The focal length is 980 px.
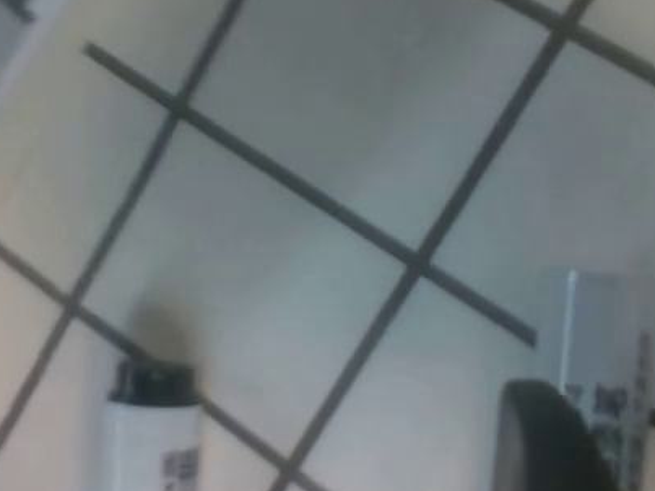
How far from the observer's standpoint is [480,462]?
0.167 m

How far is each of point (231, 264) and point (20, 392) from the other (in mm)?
54

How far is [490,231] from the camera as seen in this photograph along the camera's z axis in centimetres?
16.8

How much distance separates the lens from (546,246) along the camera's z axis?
0.541 ft

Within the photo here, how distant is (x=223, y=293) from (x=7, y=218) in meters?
0.052

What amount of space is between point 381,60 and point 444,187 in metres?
0.026

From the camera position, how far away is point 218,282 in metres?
0.184

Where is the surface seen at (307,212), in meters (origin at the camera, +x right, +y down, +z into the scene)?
(-0.004, -0.006, 0.178)

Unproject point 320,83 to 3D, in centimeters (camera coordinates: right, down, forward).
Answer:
(-0.1, -2.9, 17.9)

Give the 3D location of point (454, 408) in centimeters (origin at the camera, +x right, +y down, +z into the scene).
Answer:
(2.2, 2.8, 16.9)

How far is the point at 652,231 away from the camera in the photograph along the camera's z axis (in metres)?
0.160

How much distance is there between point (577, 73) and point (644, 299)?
3.8 centimetres

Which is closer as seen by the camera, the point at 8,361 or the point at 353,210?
the point at 353,210

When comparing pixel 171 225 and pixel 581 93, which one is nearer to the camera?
pixel 581 93

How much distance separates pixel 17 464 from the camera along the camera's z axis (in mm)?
198

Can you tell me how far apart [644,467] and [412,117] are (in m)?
0.069

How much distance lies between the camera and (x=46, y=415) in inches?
7.71

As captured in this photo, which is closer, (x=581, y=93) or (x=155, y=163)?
(x=581, y=93)

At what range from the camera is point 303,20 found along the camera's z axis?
0.180 meters

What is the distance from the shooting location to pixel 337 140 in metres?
0.177

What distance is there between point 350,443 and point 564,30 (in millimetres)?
79
